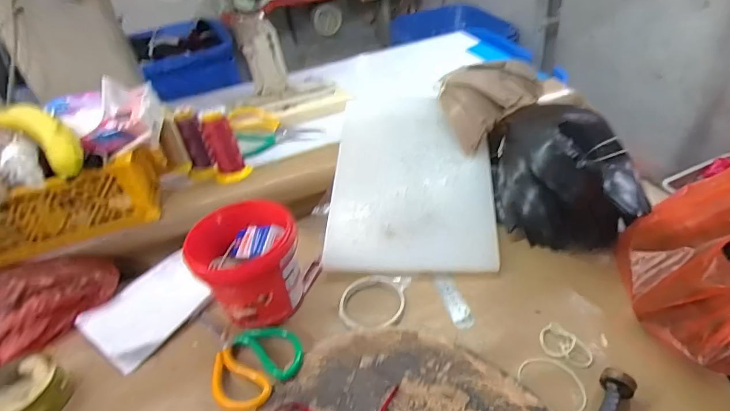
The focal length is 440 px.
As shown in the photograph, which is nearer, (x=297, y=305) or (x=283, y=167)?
(x=297, y=305)

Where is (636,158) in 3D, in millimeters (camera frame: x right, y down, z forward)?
(1117, -192, 1715)

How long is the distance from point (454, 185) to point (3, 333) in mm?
615

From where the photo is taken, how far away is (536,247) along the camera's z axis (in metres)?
0.639

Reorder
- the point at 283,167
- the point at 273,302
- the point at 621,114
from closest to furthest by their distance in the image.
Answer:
the point at 273,302, the point at 283,167, the point at 621,114

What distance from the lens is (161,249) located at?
70.3cm

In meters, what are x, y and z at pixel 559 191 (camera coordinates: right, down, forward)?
(0.260, -0.018, 0.562)

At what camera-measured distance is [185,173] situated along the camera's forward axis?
801mm

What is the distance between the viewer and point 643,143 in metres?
1.691

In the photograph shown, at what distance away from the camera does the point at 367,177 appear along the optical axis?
2.355ft

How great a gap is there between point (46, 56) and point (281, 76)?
1.315ft

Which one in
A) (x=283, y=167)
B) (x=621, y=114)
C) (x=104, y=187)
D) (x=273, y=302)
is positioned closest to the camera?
(x=273, y=302)

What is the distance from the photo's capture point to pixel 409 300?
58.8 centimetres

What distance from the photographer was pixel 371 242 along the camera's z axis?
64.3 cm

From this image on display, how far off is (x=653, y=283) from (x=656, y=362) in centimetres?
8.8

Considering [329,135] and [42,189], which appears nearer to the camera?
[42,189]

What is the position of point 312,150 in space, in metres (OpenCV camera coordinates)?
(-0.099, -0.106, 0.846)

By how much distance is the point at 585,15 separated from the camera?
164.7 cm

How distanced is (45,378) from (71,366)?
0.086 feet

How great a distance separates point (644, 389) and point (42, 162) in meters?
0.780

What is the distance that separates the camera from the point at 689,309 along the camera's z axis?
446 mm

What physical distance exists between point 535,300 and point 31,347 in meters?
0.623
